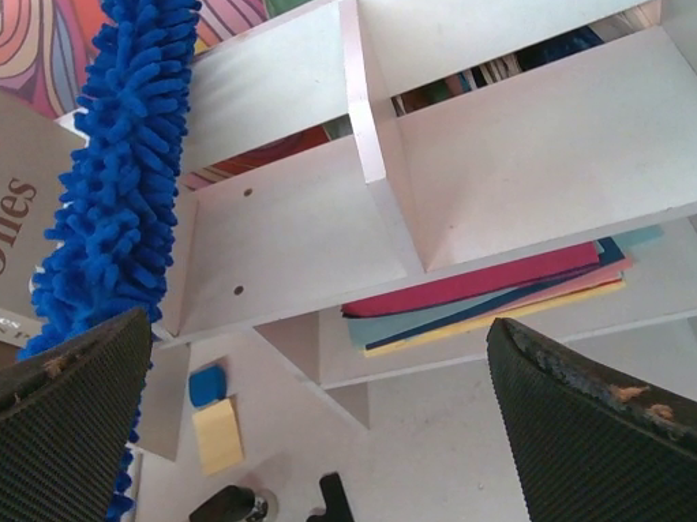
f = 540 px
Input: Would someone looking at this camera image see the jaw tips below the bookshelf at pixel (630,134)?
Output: Yes.
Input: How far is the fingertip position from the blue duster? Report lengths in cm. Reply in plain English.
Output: Straight-line range from the fingertips to the blue duster: 16.1 cm.
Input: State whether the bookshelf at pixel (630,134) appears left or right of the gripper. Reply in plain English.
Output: The side of the gripper that the bookshelf at pixel (630,134) is on is the right.
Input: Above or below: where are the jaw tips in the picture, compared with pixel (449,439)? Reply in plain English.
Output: The jaw tips appear above pixel (449,439) in the picture.
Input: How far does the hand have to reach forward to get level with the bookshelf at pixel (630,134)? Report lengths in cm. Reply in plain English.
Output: The approach depth from the fingertips to the bookshelf at pixel (630,134) is about 18.4 cm.
